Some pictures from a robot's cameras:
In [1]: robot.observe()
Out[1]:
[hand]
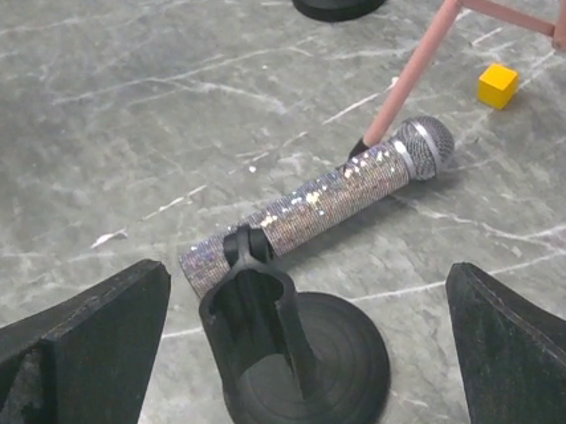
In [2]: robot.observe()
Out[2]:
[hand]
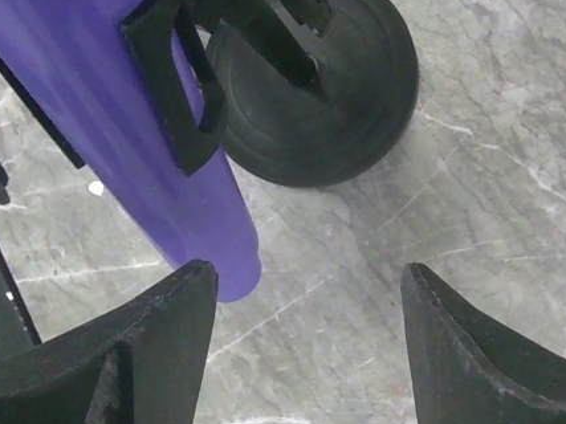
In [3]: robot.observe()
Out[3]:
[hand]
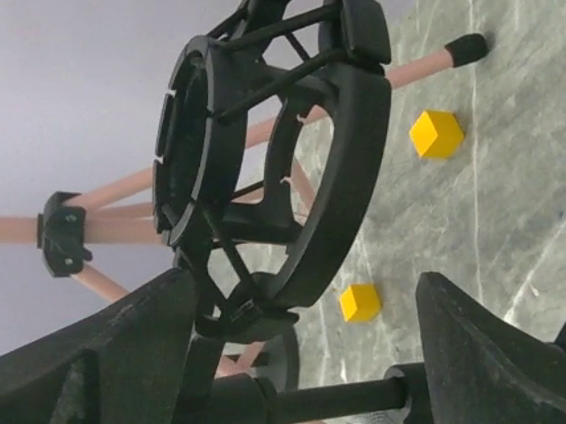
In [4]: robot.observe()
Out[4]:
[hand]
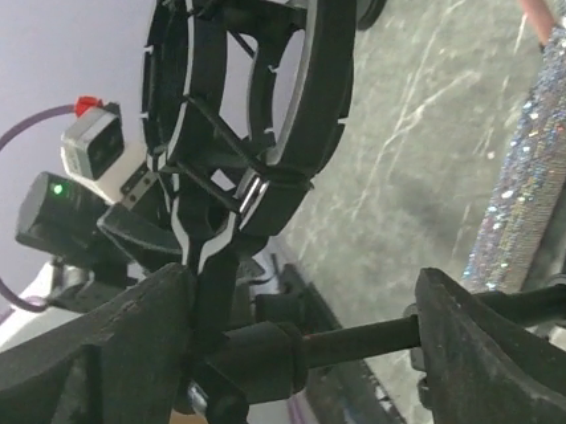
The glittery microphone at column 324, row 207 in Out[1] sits 0.434 m from the camera.
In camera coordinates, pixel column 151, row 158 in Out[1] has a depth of 0.543 m.
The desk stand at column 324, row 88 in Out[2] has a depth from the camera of 0.293 m.
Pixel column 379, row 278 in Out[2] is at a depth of 0.291 m.
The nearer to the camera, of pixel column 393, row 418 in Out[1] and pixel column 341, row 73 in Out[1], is pixel column 393, row 418 in Out[1].
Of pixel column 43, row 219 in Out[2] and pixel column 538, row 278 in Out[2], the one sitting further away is pixel column 43, row 219 in Out[2].
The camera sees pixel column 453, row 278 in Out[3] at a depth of 0.416 m.
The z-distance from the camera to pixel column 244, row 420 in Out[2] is 0.306 m.
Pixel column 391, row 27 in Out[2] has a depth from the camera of 0.287 m.
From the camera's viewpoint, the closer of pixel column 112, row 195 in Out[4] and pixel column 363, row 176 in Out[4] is pixel column 112, row 195 in Out[4].
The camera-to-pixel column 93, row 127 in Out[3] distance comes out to 0.679 m.
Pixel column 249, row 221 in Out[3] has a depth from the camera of 0.140 m.
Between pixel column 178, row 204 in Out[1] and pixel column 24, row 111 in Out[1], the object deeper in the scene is pixel column 24, row 111 in Out[1].
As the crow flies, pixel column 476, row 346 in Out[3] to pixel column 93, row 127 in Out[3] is 0.652 m.
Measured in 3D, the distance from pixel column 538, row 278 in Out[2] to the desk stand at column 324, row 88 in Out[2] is 0.142 m.
